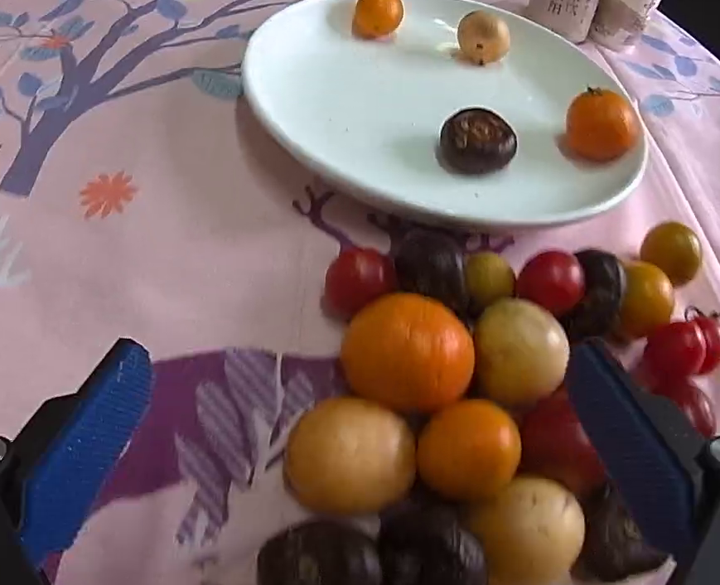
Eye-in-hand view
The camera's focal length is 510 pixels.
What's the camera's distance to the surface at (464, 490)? 15.5 cm
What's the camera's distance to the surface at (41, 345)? 18.9 cm
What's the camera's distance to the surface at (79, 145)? 25.8 cm
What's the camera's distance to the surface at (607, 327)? 20.3 cm
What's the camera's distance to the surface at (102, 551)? 14.9 cm
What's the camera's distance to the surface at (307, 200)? 25.5 cm
